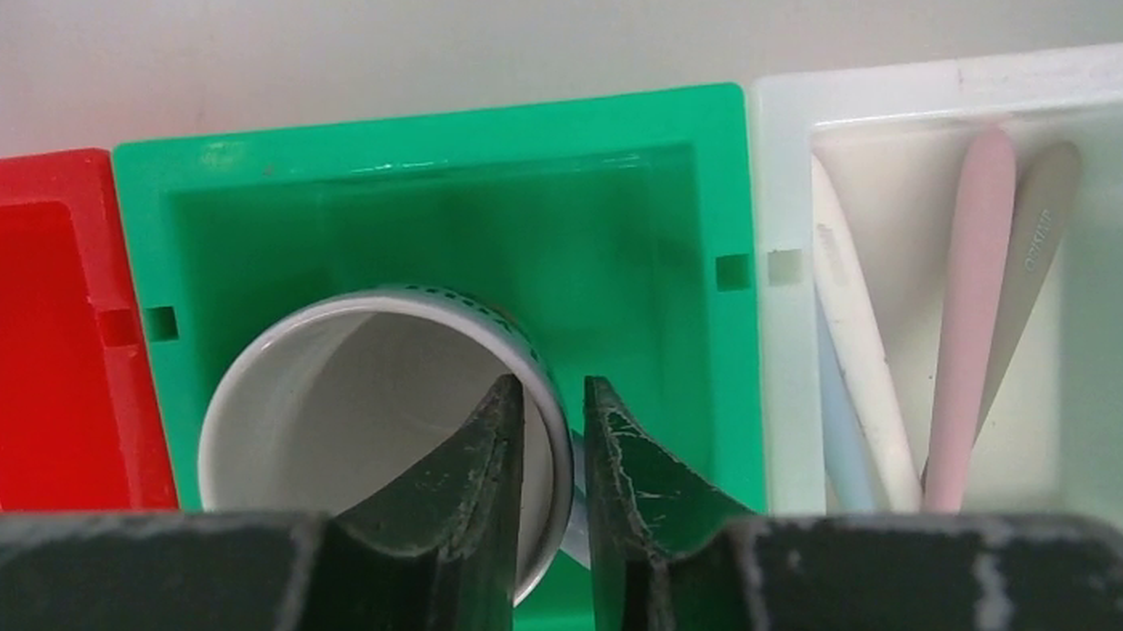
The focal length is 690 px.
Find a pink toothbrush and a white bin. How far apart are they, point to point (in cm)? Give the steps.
Pink toothbrush: at (984, 206), depth ~ 18.8 cm
White bin: at (1107, 443), depth ~ 19.1 cm
Offset across the image ~ 7.6 cm
Depth offset = 19.1 - 18.8 = 0.3 cm
Distance = sqrt(offset across the image**2 + depth offset**2) = sqrt(7.6**2 + 0.3**2) = 7.6 cm
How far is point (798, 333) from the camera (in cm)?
13.2
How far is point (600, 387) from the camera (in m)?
0.13
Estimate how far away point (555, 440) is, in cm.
12.3
